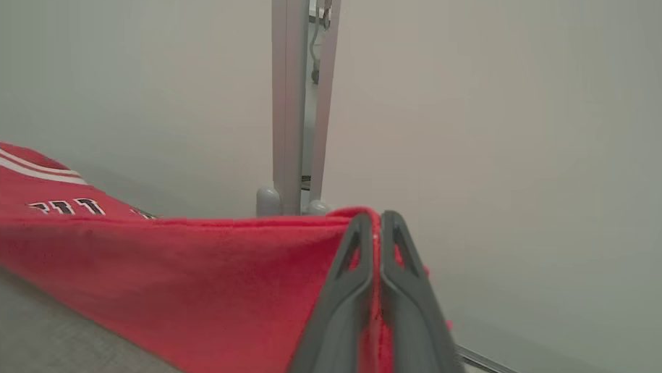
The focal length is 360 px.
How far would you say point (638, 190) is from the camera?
26.8cm

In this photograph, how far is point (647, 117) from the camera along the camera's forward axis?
24.6cm

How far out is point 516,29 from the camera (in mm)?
264

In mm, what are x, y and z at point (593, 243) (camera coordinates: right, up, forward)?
(242, -53, 304)

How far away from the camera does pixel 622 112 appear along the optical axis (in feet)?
0.83

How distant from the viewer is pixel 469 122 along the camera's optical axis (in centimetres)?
30.8

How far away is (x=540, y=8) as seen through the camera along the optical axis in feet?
0.82

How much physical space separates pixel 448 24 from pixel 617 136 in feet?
0.54

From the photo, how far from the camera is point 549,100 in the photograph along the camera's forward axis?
0.894ft

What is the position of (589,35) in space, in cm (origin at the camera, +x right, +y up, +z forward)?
(19.0, 11.2, 24.4)

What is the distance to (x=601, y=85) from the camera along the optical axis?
0.25 metres

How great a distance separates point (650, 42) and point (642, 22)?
1.5 cm

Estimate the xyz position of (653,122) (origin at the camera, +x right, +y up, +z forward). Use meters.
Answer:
(0.246, 0.050, 0.245)

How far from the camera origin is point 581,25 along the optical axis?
9.59 inches
